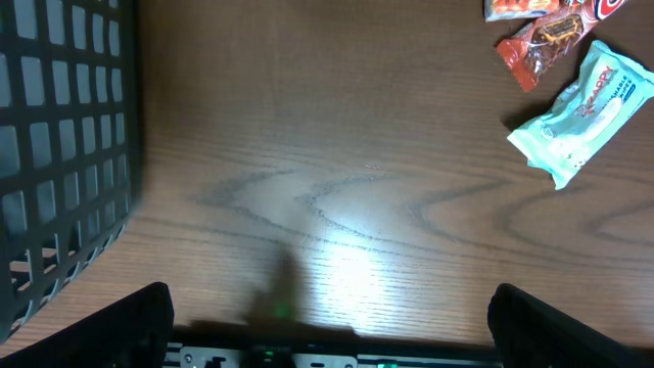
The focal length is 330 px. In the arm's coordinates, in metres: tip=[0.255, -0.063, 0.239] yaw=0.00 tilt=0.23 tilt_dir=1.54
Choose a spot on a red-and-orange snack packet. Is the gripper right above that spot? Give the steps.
Red-and-orange snack packet: pixel (529, 51)
Spot straight below the gripper: (327, 161)
Offset right in the image ~ 0.181 m
Offset up in the image ~ 0.105 m
Image right, in the arm's axes = (cos(yaw), sin(yaw)) = (cos(0.00), sin(0.00)) = (1.000, 0.000)
Image up, in the arm's axes = (-sin(yaw), cos(yaw)) = (0.000, 1.000)
Move = offset right * image right + offset up * image up = 0.181 * (1.000, 0.000) + 0.105 * (0.000, 1.000) = (0.181, 0.105) m
Goal = tip + move = (0.255, -0.063) + (0.181, 0.105) = (0.436, 0.042) m
Length of the move = sqrt(0.181**2 + 0.105**2) = 0.209 m
Lined up (within 0.02 m)? 0.209 >= 0.02, so no
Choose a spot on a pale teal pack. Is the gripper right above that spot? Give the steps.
Pale teal pack: pixel (562, 137)
Spot straight below the gripper: (327, 161)
Offset right in the image ~ 0.208 m
Offset up in the image ~ 0.030 m
Image right, in the arm's axes = (cos(yaw), sin(yaw)) = (cos(0.00), sin(0.00)) = (1.000, 0.000)
Image up, in the arm's axes = (-sin(yaw), cos(yaw)) = (0.000, 1.000)
Move = offset right * image right + offset up * image up = 0.208 * (1.000, 0.000) + 0.030 * (0.000, 1.000) = (0.208, 0.030) m
Goal = tip + move = (0.255, -0.063) + (0.208, 0.030) = (0.463, -0.033) m
Length of the move = sqrt(0.208**2 + 0.030**2) = 0.210 m
Lined up (within 0.02 m)? 0.210 >= 0.02, so no
